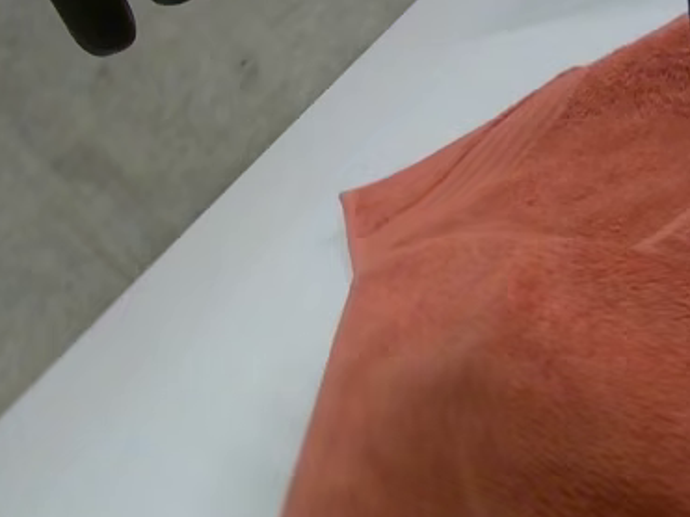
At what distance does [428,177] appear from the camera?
438 mm

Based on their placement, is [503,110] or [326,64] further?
[326,64]

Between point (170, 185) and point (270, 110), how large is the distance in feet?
0.42

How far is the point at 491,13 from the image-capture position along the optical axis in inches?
23.90

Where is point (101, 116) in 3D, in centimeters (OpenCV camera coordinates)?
(-20.8, -12.2, 63.2)

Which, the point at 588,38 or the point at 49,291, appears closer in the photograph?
the point at 588,38

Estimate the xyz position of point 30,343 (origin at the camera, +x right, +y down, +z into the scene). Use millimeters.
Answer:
(-255, 68, 613)

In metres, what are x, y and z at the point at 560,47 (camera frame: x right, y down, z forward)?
(0.147, -0.144, 0.481)

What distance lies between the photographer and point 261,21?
2.327 feet

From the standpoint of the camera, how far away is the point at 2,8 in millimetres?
582

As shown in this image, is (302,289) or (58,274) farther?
(58,274)

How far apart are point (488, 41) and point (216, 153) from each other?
10.86 inches

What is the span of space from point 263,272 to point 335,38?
14.13 inches

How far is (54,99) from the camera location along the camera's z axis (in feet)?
2.00

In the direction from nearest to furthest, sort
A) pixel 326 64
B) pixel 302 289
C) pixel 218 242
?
pixel 302 289 → pixel 218 242 → pixel 326 64

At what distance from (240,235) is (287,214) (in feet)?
0.16

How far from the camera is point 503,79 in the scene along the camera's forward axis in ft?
1.65

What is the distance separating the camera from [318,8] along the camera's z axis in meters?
0.75

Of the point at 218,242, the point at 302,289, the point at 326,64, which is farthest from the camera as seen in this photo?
the point at 326,64

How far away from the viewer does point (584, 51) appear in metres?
0.46

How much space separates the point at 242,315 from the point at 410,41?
0.35 meters

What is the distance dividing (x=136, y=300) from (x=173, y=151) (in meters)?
0.15

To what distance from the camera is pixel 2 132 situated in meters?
0.59
